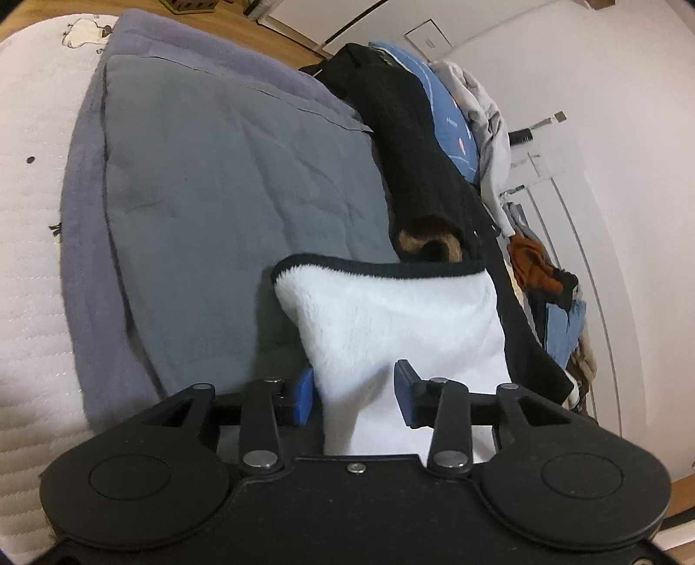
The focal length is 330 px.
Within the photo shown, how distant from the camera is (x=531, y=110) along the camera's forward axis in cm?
153.6

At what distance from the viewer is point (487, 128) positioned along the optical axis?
0.866m

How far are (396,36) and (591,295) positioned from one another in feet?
6.028

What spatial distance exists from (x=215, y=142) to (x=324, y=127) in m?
0.141

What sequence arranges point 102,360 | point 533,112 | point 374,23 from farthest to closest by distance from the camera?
point 533,112
point 374,23
point 102,360

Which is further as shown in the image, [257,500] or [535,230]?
[535,230]

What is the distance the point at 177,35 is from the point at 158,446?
0.980 feet

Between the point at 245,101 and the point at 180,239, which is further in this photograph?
the point at 245,101

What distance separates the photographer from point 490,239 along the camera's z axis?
0.530 m

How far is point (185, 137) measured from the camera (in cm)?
16.9

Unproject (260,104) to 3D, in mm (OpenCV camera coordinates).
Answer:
(-80, -150, 231)

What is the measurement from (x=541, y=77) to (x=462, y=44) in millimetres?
589

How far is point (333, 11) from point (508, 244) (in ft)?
4.567

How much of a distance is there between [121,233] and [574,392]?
1748 millimetres

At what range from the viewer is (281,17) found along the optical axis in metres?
1.145

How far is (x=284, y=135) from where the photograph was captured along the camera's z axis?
0.797 feet

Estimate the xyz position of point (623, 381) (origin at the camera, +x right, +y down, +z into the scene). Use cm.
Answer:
(152.1, 54.2, 134.2)

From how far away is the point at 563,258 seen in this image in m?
1.509

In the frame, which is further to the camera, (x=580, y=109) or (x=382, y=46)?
(x=580, y=109)

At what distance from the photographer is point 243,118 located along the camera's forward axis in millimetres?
213

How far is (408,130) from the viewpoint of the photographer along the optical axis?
1.254 feet

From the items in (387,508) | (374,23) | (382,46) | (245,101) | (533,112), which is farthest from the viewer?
(533,112)

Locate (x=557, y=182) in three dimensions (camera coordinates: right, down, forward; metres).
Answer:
(1.108, -0.579, 1.498)
